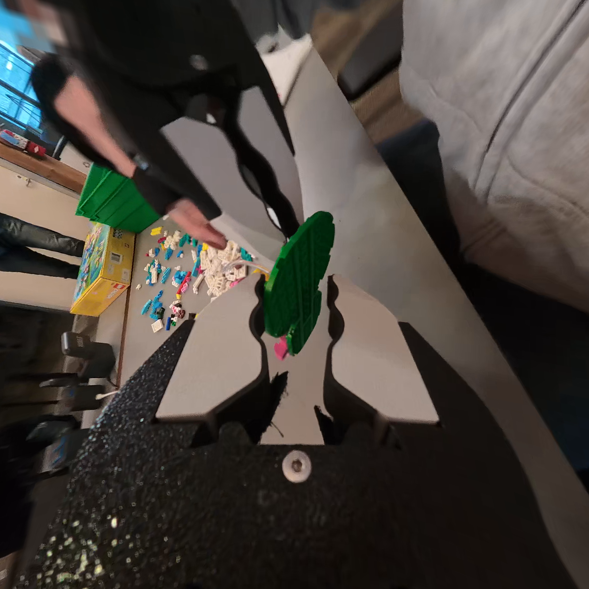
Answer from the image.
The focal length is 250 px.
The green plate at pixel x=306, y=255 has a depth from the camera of 0.13 m.
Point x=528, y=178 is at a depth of 0.12 m.
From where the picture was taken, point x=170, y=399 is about 0.07 m away.
